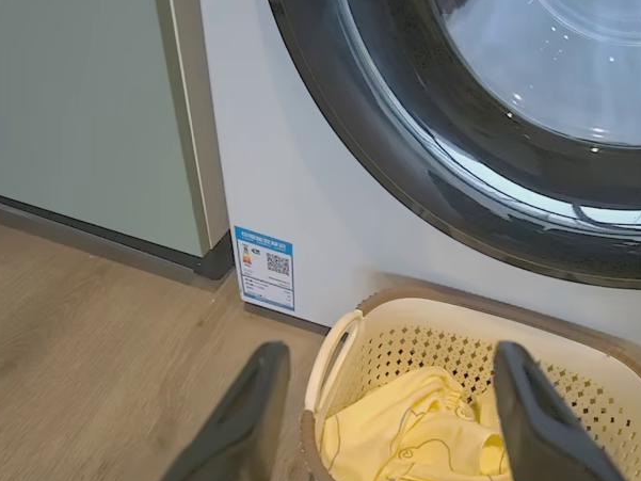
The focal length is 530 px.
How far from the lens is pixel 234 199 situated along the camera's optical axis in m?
0.534

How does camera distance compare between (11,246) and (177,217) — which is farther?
(11,246)

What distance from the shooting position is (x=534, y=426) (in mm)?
70

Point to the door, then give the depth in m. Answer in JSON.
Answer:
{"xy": [398, 157], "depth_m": 0.389}

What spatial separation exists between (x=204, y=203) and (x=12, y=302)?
0.308 meters

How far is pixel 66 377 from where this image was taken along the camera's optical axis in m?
0.605

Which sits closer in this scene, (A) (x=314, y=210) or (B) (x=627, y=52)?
(B) (x=627, y=52)

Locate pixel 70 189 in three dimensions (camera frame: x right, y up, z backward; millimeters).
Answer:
(-275, 55, -626)

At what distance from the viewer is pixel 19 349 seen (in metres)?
0.636

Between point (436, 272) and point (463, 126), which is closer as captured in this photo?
point (463, 126)

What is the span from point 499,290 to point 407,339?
0.337ft

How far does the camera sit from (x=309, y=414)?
1.243 ft

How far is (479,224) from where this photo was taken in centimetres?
38.7

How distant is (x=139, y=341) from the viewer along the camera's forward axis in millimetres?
639

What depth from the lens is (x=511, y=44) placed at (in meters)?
0.345

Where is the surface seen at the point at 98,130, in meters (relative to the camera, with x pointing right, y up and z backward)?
(-0.212, 0.104, -0.545)

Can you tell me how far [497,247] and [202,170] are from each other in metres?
0.302

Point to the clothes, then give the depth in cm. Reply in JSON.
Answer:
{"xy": [418, 457], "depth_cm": 41.8}

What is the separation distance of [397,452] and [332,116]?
274 mm
